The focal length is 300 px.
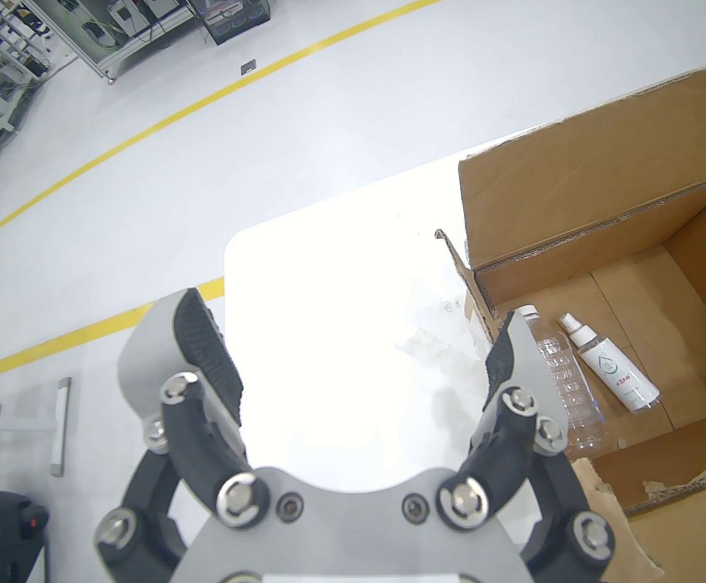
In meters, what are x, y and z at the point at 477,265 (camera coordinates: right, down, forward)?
(0.127, -0.026, 0.300)

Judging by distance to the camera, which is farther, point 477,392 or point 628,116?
point 477,392

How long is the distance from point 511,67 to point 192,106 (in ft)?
6.52

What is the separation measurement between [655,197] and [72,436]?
6.928 ft

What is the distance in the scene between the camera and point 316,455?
0.43m

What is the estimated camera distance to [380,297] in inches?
19.33

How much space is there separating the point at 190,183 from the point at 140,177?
1.601 ft

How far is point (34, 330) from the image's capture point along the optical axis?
1677mm

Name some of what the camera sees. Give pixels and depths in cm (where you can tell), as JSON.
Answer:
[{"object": "clear bottle", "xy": [560, 381]}, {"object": "spray bottle", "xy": [613, 372], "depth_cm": 33.4}]

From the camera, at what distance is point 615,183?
248 mm

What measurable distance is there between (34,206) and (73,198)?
0.55 metres

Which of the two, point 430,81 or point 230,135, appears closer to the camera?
point 430,81

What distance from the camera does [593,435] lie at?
0.34 metres

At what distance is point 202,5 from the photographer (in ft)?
6.69

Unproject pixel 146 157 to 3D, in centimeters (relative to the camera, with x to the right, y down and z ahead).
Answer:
(-140.2, -90.8, 195.8)

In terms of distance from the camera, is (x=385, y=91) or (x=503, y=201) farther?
(x=385, y=91)

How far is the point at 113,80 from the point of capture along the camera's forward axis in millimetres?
2601

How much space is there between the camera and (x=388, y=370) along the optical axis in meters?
0.45
